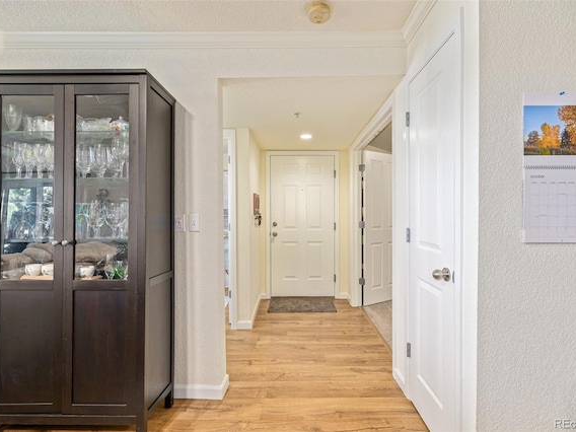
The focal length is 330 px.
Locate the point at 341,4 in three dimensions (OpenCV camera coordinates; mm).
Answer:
(295, -1165, 1822)

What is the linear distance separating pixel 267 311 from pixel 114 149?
276 cm

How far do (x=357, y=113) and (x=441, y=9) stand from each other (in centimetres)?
133

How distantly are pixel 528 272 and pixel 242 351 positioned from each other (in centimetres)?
231

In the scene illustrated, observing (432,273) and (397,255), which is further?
(397,255)

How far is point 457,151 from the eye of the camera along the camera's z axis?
1.47 m

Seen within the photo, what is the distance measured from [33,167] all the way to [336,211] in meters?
3.54

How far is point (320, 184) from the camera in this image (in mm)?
4686

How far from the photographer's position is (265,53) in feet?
7.12

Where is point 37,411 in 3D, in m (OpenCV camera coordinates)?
(-1.33, 1.03, 1.79)

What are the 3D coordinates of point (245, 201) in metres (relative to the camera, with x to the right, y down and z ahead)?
(-0.45, -0.16, 3.58)

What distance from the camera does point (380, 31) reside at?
2.09 m

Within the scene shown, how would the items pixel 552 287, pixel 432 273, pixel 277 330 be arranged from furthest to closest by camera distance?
pixel 277 330, pixel 432 273, pixel 552 287

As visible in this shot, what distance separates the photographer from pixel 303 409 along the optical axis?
6.72 ft

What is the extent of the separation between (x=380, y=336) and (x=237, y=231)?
1788mm

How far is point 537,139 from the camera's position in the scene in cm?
134

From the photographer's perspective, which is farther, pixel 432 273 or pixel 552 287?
pixel 432 273

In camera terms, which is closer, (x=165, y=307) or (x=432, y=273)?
(x=432, y=273)

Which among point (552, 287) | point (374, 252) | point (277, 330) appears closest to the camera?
point (552, 287)

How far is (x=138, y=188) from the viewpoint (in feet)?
5.79

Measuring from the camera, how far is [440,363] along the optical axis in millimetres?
1658

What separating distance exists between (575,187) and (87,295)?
7.67ft

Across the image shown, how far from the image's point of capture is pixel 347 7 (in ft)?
6.06
